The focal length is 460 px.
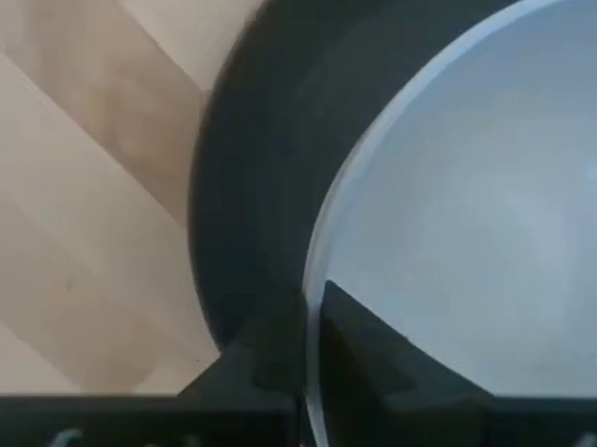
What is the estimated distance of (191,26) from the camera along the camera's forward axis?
191 mm

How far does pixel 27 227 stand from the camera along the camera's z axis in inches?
7.70

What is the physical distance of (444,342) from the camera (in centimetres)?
14.4

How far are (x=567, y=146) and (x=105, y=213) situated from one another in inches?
6.85

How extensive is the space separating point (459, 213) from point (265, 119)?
0.08m

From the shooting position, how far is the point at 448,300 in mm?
143

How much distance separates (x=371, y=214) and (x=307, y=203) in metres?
0.07

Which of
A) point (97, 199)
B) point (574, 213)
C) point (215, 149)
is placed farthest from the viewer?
point (97, 199)

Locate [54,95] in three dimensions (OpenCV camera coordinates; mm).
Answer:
(-102, -54, 188)

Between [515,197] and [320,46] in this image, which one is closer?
[515,197]

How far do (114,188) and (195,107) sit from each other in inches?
1.97

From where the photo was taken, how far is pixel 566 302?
0.496 feet

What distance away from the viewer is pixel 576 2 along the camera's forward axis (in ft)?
0.36

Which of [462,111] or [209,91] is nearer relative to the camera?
[462,111]

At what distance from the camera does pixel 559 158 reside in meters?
0.14

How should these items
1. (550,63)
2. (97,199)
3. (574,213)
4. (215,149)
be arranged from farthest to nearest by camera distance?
(97,199), (215,149), (574,213), (550,63)

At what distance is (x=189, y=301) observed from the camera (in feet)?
0.69

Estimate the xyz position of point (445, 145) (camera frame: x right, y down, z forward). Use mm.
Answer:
(39, -21, 126)

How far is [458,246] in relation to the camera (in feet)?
0.46

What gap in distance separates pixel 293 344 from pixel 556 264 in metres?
0.11

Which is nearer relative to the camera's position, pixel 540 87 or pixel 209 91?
pixel 540 87

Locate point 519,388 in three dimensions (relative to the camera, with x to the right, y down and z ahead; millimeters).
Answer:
(69, 52, 149)

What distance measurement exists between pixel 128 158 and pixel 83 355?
95 millimetres
